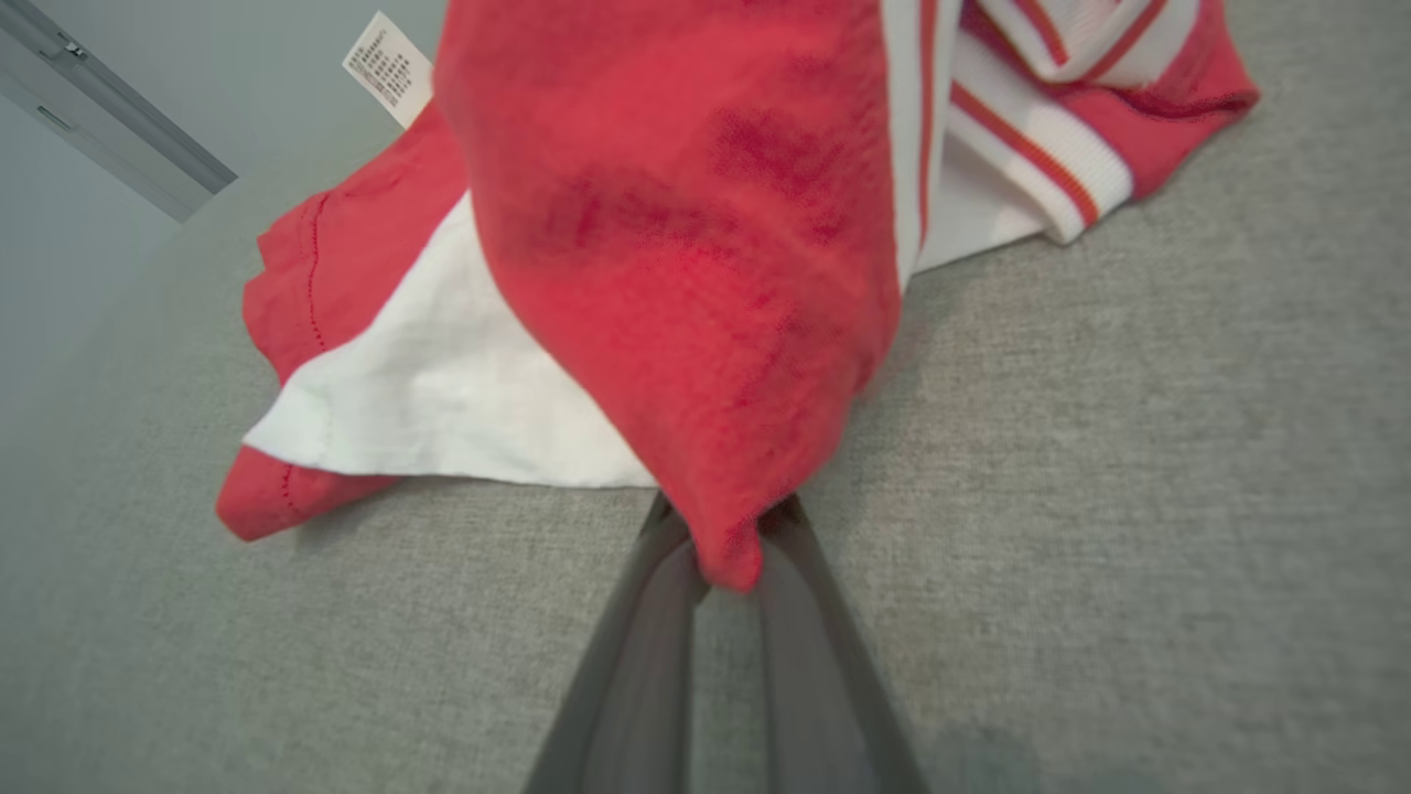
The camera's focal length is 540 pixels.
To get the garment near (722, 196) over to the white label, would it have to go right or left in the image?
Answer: left
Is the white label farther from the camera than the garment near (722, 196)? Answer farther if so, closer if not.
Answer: farther
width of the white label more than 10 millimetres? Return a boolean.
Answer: true
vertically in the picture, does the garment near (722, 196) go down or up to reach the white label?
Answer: up
